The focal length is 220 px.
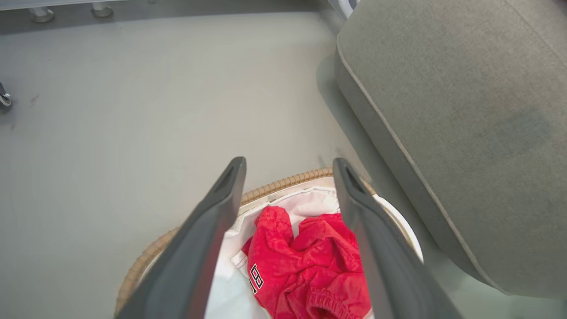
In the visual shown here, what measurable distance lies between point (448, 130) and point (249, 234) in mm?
316

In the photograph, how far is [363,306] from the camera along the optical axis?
0.235 meters

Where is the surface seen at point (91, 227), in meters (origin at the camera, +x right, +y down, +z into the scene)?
(-0.274, 0.107, 0.293)

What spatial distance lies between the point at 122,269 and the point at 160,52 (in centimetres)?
39.3

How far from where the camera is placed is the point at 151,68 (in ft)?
1.346

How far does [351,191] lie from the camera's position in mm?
86

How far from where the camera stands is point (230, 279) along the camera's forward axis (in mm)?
272

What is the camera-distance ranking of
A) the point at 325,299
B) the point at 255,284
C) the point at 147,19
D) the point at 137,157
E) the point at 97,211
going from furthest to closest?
1. the point at 147,19
2. the point at 137,157
3. the point at 97,211
4. the point at 255,284
5. the point at 325,299

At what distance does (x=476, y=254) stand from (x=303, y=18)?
2.190 ft

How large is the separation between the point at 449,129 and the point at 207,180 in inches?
15.00

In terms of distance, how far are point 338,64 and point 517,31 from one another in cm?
27.0

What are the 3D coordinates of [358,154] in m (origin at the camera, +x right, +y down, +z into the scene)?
(0.168, 0.005, 0.489)

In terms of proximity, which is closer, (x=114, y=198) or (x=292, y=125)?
(x=114, y=198)

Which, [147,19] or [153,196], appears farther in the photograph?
[147,19]

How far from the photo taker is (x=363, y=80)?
397 millimetres

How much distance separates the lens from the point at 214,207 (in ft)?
0.253

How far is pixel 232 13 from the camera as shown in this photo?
53.4 centimetres

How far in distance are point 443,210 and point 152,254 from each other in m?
0.411

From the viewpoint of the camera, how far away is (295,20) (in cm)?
59.8

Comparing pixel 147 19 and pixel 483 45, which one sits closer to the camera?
pixel 483 45

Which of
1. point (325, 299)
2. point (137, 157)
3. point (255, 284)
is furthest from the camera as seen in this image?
point (137, 157)

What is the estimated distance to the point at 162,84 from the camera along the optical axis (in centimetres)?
40.6

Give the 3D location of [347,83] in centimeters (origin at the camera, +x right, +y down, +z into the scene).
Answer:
(13.1, -14.2, 43.9)
